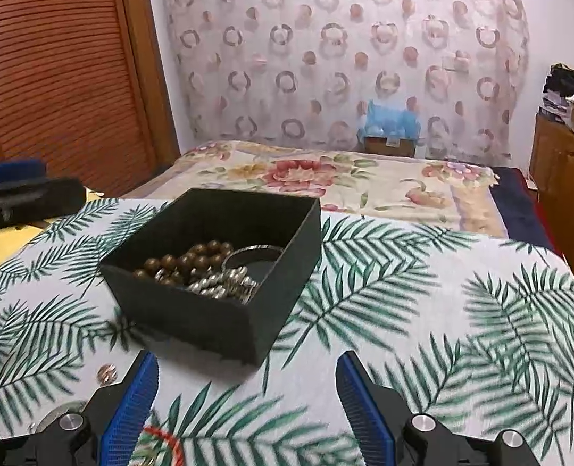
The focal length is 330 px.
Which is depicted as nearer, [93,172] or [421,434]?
[421,434]

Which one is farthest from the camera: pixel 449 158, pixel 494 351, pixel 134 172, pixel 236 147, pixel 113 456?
pixel 449 158

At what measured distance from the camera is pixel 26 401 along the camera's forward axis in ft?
0.532

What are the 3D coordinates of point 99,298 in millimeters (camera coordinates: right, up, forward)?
(-172, -57, 262)

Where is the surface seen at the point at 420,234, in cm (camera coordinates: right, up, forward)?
(13.1, 0.1, 30.4)

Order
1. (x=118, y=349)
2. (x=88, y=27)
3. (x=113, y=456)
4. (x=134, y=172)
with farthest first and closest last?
(x=134, y=172), (x=88, y=27), (x=118, y=349), (x=113, y=456)

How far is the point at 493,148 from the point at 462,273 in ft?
6.420

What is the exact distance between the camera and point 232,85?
6.761 feet

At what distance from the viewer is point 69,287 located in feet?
0.923

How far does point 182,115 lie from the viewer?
2.255m

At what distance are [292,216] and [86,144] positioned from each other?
106.8cm

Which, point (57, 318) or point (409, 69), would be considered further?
point (409, 69)

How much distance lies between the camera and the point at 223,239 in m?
0.309

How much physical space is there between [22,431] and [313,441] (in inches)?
7.97

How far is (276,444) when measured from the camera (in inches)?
5.87

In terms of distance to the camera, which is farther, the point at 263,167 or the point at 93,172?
the point at 263,167

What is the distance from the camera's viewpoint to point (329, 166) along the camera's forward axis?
1.264m

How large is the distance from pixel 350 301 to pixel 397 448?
0.579 feet

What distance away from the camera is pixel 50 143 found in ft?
2.765

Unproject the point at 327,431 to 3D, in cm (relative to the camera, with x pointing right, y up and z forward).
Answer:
(2.5, -10.6, 15.4)

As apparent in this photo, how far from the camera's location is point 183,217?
0.297 meters

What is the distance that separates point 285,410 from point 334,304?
9.3 centimetres

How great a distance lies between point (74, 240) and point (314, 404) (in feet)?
1.204
